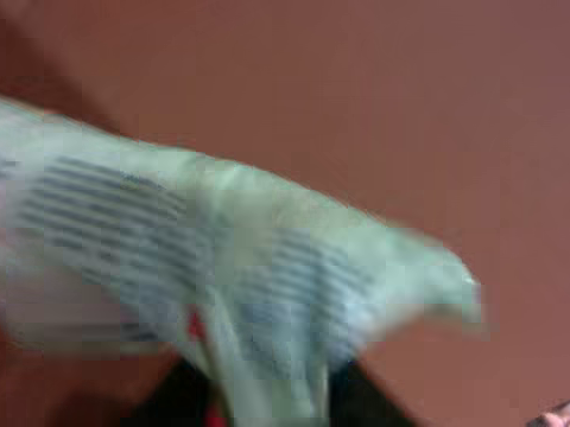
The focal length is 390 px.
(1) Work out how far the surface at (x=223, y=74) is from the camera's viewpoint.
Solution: 34.4 centimeters
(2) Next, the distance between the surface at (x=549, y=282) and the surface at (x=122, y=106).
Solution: 43.2 centimeters
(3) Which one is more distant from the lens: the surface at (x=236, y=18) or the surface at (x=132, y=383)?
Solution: the surface at (x=236, y=18)
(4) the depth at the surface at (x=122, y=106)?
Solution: 36.6 centimeters
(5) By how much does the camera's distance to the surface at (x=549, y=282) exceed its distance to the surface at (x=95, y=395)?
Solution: 15.3 centimeters
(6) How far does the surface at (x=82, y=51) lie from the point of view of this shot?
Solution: 36.2 centimeters
